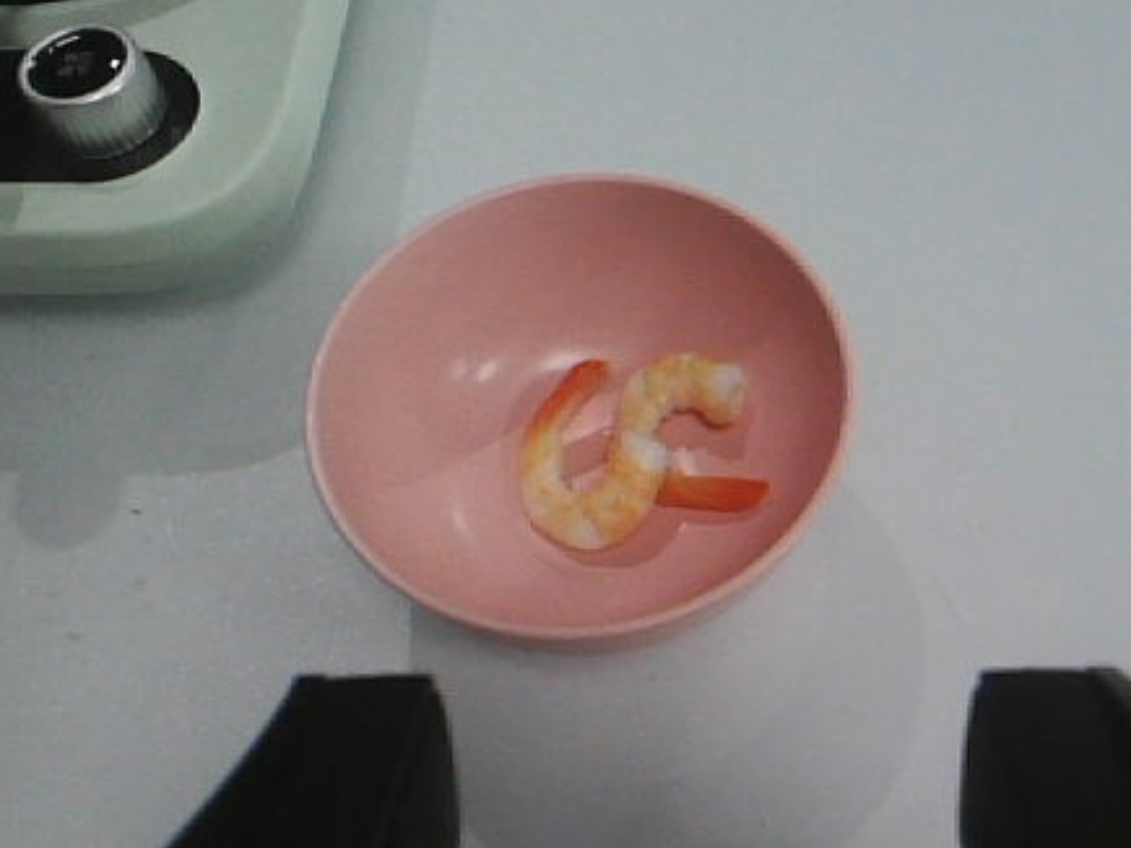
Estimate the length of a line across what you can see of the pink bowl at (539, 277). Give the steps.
Real size ≈ 13.1 cm
Opposite edges: (308, 409), (848, 409)
Size in the image = 848 - 308 = 540 px
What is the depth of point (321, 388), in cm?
31.4
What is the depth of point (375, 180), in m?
0.431
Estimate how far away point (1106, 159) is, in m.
0.426
